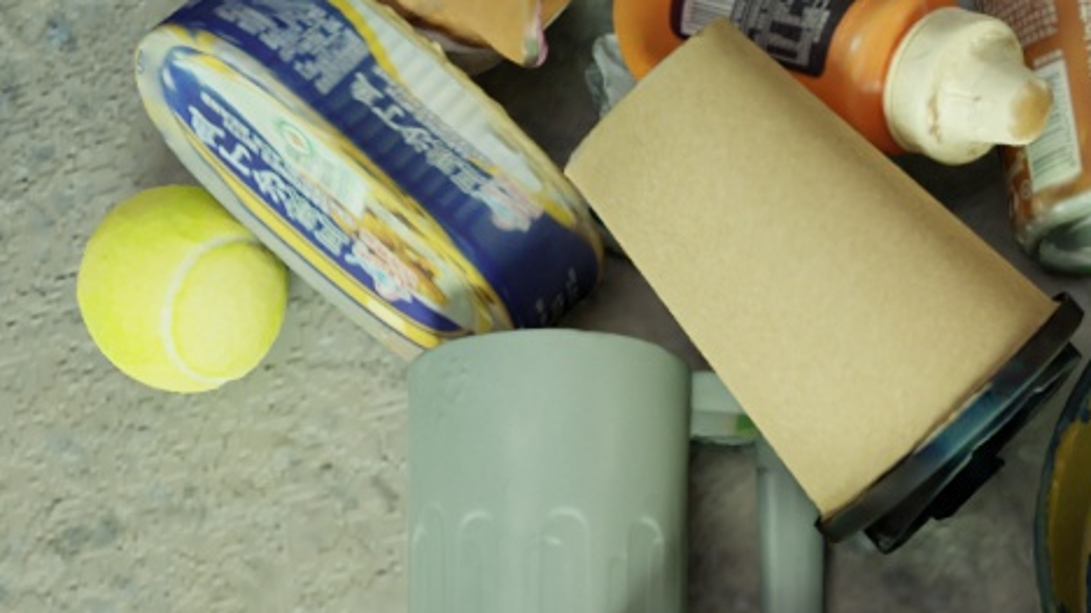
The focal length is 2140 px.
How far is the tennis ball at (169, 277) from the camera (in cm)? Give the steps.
Edges: (75, 289), (289, 289)
Actual size across the line of sight ≈ 6.8 cm
Size in pixels = 289 - 75 = 214 px
Depth = focal length × actual size / size in pixels = 2140 × 6.8 / 214 = 68.0 cm
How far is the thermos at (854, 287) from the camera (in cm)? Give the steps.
Edges: (587, 135), (997, 470)
Actual size across the line of sight ≈ 14.4 cm
Size in pixels = √((997 - 587)² + (470 - 135)²) = 529 px
Depth = focal length × actual size / size in pixels = 2140 × 14.4 / 529 = 58.3 cm
